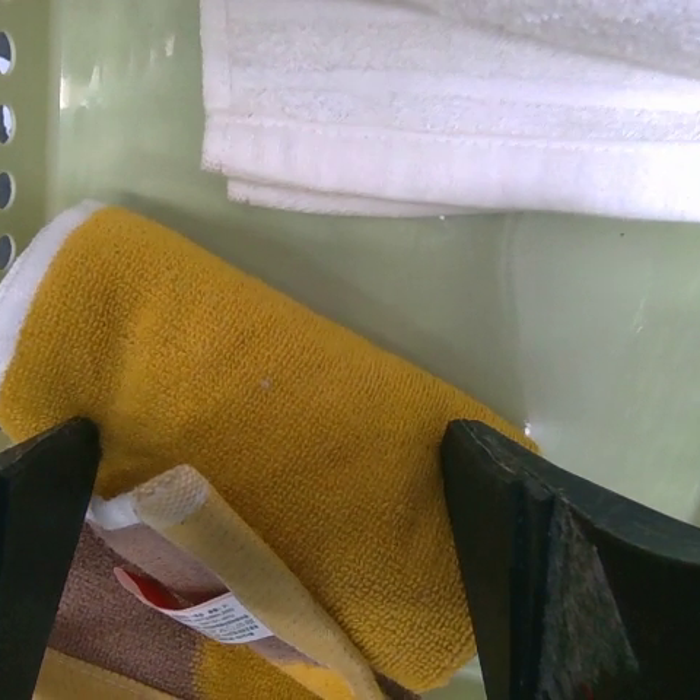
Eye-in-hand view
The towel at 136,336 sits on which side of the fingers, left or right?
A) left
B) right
A) left
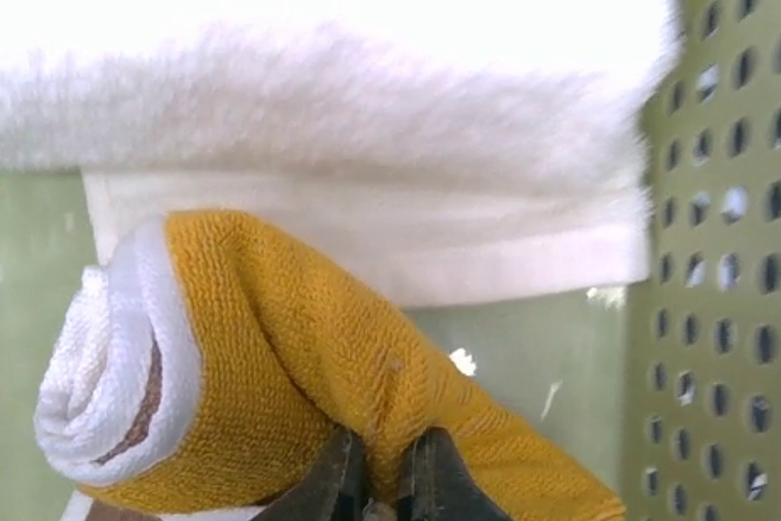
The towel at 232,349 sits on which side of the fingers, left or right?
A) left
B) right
A) left
